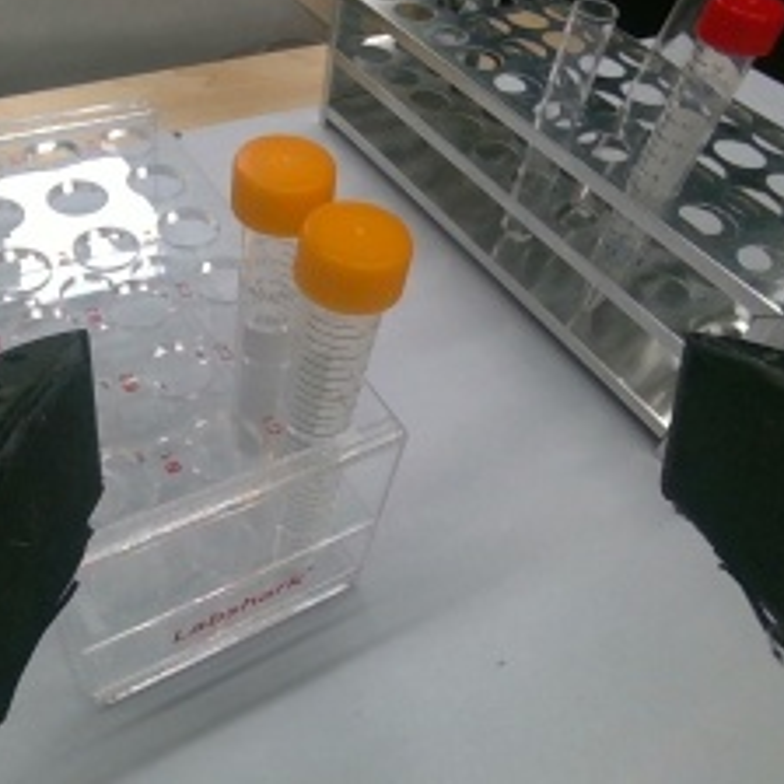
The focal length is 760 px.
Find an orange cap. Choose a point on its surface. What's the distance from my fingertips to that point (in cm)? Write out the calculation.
Where the fingertips would meet: pixel (371, 377), depth ≈ 11.2 cm
Orange cap: pixel (351, 257), depth ≈ 13.3 cm
Ahead = object depth - fingertip depth = 13.3 - 11.2 = 2.1 cm
Right of the fingertips ≈ -0.2 cm
Down from the fingertips ≈ -2.1 cm
Straight-line distance = sqrt(ahead^2 + right^2 + down^2) = sqrt(2.1^2 + (-0.2)^2 + (-2.1)^2) = 3.0 cm
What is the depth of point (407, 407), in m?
0.272
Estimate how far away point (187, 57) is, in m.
1.945
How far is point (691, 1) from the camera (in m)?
0.274
